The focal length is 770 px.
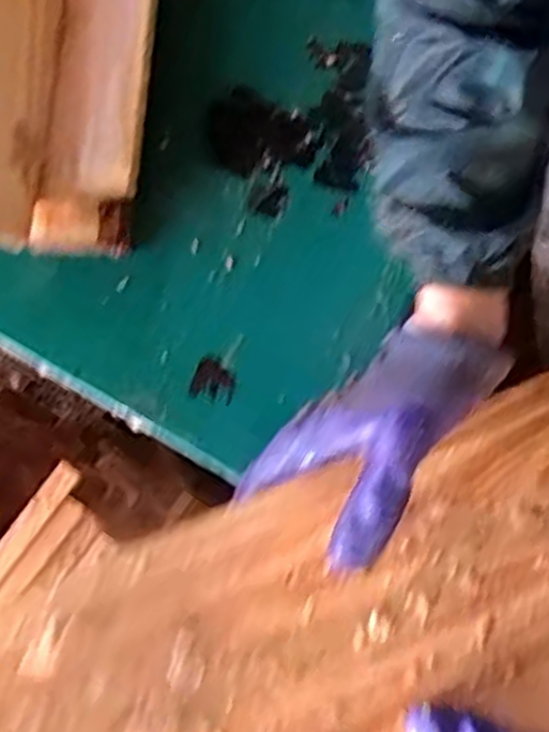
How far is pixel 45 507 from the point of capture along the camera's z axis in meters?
0.67

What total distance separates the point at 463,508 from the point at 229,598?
0.13 metres

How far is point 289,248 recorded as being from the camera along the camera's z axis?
1.909 ft

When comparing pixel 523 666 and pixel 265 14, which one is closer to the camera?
pixel 523 666

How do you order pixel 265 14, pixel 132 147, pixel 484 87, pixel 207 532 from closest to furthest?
pixel 484 87
pixel 207 532
pixel 132 147
pixel 265 14

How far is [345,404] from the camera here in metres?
0.41

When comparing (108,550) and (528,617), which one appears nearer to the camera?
(528,617)

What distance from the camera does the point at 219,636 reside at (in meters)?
0.42

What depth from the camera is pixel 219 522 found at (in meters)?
0.43

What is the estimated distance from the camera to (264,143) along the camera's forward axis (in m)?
0.61

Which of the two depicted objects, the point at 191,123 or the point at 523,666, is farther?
the point at 191,123

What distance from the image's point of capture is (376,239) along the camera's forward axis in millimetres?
570

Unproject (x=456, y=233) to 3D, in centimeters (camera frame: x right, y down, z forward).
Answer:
(9.3, -6.8, 38.2)

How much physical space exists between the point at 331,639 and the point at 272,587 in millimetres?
39

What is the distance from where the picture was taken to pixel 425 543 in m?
0.42

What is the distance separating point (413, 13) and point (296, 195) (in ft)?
0.70

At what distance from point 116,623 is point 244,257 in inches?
10.75

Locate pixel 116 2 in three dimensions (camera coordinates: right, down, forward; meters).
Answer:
(-0.135, -0.308, 0.632)

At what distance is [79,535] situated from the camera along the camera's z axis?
0.66 m

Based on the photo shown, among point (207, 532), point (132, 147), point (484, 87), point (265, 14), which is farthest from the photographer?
point (265, 14)

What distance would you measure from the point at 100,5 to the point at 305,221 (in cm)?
26.3

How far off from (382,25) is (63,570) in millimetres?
478

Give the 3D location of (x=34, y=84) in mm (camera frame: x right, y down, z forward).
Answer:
(-186, -219, 593)
